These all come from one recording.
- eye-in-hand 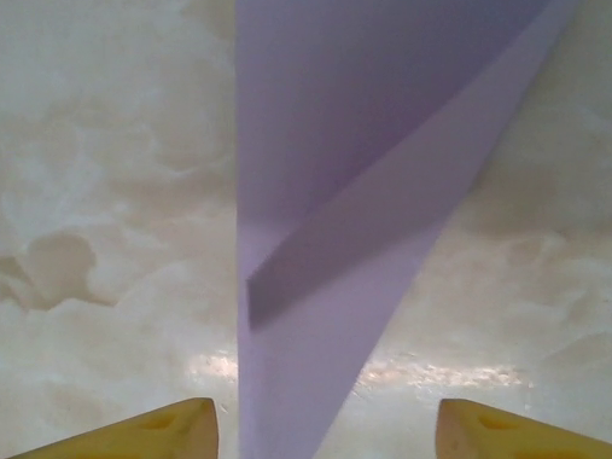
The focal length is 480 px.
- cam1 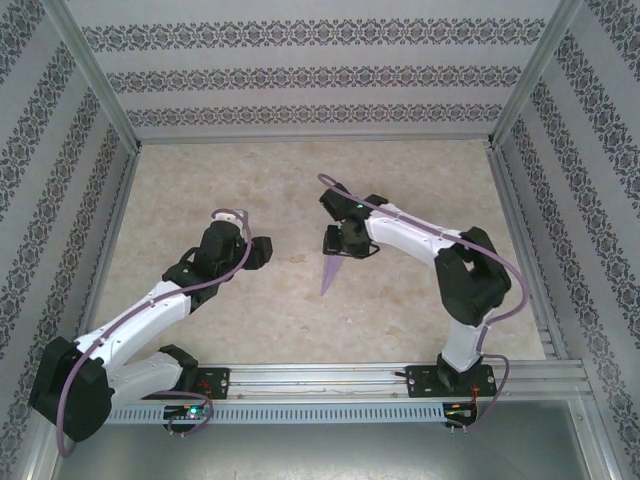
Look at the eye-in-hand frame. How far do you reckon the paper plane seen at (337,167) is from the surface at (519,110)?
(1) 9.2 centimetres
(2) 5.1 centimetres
(2) 5.1 centimetres
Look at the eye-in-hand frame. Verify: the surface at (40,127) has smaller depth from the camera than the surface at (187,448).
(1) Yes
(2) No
(2) No
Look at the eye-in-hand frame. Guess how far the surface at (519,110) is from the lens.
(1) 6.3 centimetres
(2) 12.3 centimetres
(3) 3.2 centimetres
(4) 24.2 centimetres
(2) 12.3 centimetres
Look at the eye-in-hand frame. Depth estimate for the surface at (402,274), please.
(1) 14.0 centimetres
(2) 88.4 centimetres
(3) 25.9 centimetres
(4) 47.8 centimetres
(1) 14.0 centimetres
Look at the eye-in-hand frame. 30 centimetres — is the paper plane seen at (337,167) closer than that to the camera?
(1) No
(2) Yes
(2) Yes
